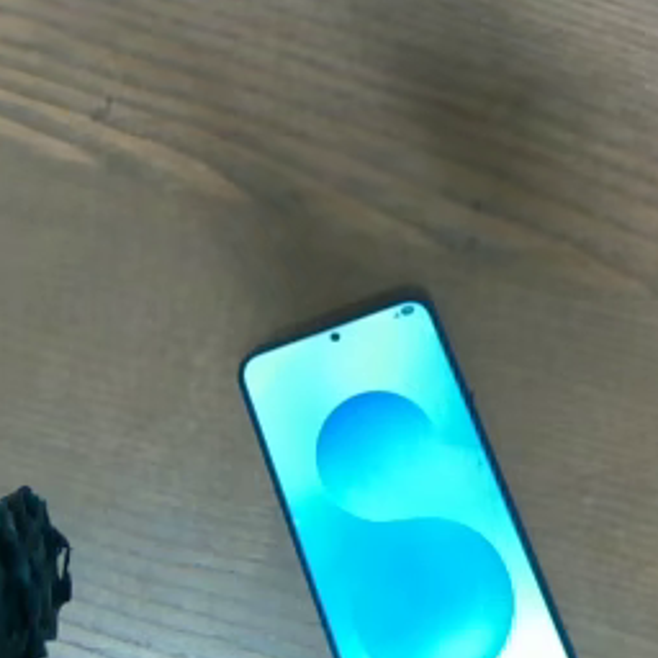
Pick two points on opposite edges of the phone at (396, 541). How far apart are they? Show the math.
True size ≈ 7.4 cm
Edge pixels: (307, 573), (510, 501)
Size in the image = √((510 - 307)² + (573 - 501)²) = 215 px
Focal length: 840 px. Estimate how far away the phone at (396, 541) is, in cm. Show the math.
Depth = focal length · true size / size in the image = 840 · 7.4 / 215 = 28.9 cm
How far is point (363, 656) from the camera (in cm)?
27.5
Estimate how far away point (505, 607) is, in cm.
28.3
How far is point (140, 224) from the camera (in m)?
0.316
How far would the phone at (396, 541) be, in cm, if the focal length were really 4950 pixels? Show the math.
Depth = focal length · true size / size in the image = 4950 · 7.4 / 215 = 170.4 cm
